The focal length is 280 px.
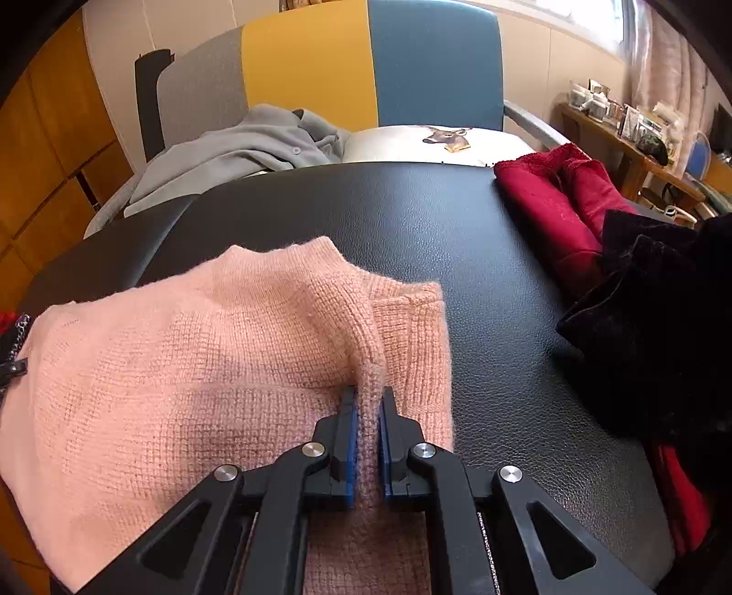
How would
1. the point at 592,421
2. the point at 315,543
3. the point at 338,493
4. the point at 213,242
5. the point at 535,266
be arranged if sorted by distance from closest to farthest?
the point at 338,493, the point at 315,543, the point at 592,421, the point at 535,266, the point at 213,242

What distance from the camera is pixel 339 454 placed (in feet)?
0.25

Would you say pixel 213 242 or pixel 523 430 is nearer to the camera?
pixel 523 430

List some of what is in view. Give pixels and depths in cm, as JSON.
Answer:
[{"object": "grey garment", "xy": [238, 155], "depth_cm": 51.8}, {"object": "black table", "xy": [411, 215], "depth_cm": 23.2}, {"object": "red garment", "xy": [548, 206], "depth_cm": 19.5}]

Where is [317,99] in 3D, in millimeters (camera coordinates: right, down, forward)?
(-129, -612, 595)

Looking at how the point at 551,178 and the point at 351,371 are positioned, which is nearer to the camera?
the point at 351,371

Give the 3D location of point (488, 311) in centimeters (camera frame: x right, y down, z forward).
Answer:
(8.0, -0.6, 16.9)

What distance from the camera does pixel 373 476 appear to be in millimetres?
92

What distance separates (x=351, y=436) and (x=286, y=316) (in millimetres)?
84

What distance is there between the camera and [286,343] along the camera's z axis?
140 mm

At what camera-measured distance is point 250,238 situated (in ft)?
0.78

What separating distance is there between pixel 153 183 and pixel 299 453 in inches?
32.87

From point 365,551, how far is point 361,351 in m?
0.09

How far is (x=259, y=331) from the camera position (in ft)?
0.48

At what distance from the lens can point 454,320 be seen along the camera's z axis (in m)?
0.17

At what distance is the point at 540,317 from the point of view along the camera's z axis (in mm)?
161

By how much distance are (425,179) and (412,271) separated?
144 millimetres

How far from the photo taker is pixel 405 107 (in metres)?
0.60
